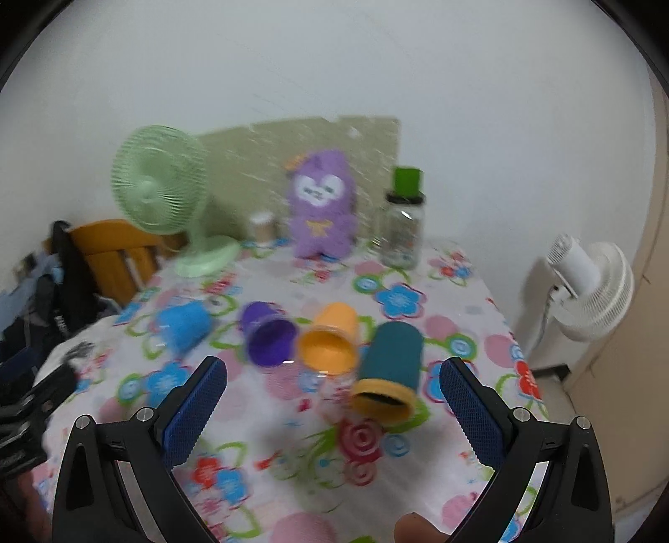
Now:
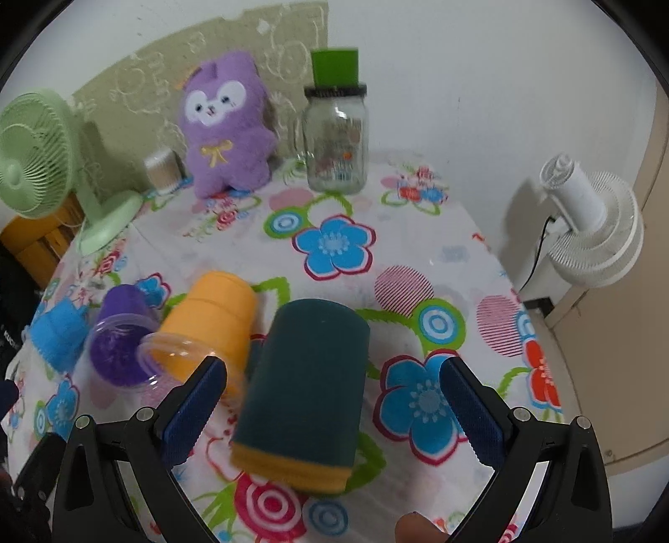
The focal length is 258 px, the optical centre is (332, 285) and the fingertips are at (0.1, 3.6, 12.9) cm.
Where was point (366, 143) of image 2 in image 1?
[421, 235]
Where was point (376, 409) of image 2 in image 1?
[425, 386]
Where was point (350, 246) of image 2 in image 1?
[408, 302]
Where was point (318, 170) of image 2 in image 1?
[388, 251]
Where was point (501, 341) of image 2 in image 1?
[499, 359]
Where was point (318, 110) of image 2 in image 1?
[393, 210]
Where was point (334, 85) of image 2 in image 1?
[405, 195]
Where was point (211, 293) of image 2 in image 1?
[340, 313]
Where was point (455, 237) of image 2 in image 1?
[475, 300]
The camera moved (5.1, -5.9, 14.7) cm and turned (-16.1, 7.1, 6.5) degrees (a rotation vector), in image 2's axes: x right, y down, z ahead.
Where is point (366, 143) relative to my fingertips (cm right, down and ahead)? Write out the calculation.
Same point in image 1: (421, 235)
Lens distortion: too large to triangulate
Depth ≈ 27.8 cm
Right of the camera ≈ 4.2 cm
Down from the camera ≈ -17.4 cm
Offset = (right, down, depth) - fingertips = (4.2, -17.4, 27.8) - (0.1, 3.6, 12.9) = (4.1, -21.0, 14.9) cm
Between the fingers? no
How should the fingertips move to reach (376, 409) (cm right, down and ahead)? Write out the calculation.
Same point in image 1: (425, 386)
Lens distortion: significant, but it mostly cancels in the depth
With the camera's turn undone = (425, 386) rotated by (16.1, -7.1, -6.5) degrees = (392, 299)
Shift in y = 299 - 409 = -110 px
Pixels from centre = 299 - 285 = 14 px
Depth = (focal length * move down - pixels from centre * move ahead) / shift = (258 * (-5.9) - 14 * 14.7) / (-110) = (-1522.2 - 205.8) / (-110) = -1728 / (-110) = 15.7 cm
Right of the camera ≈ 3.0 cm
Down from the camera ≈ 8.3 cm
Offset = (right, down, depth) - fingertips = (3.0, 8.3, 15.7) - (0.1, 3.6, 12.9) = (2.9, 4.7, 2.8) cm
Between the fingers? no
